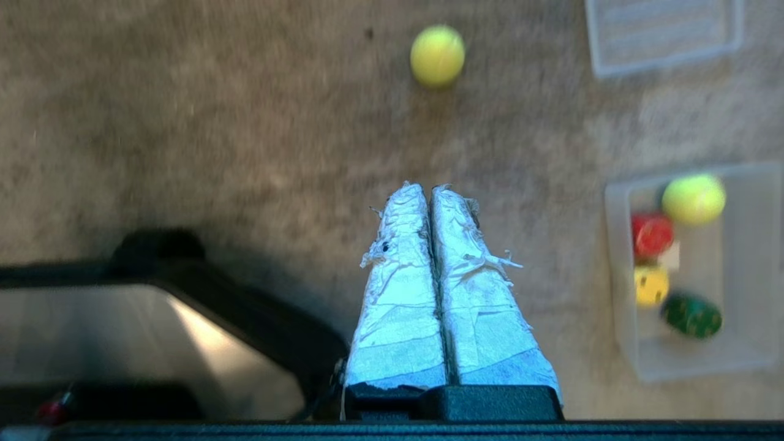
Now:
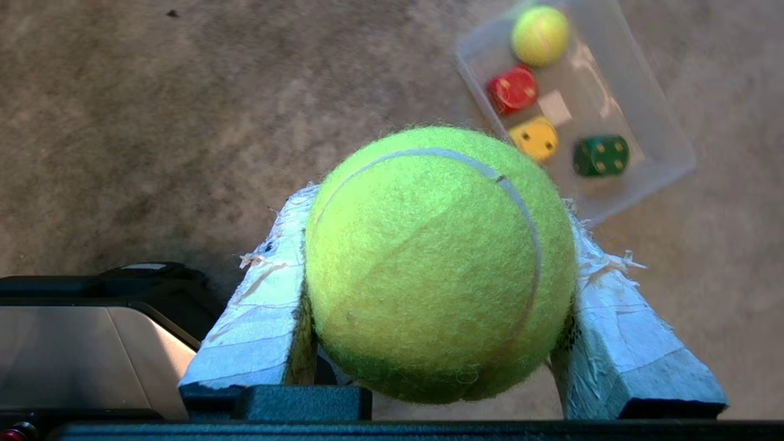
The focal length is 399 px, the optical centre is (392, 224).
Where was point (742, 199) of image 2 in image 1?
out of view
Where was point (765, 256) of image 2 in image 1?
out of view
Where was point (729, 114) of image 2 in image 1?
out of view
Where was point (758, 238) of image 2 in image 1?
out of view
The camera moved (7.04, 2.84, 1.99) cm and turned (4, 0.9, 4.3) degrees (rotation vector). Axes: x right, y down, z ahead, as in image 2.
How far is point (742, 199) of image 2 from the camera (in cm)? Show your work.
In image 1: out of view, so can't triangulate
Depth by eye ~ 55.4 cm
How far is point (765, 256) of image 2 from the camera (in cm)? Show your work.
In image 1: out of view, so can't triangulate
Depth by eye ~ 57.0 cm
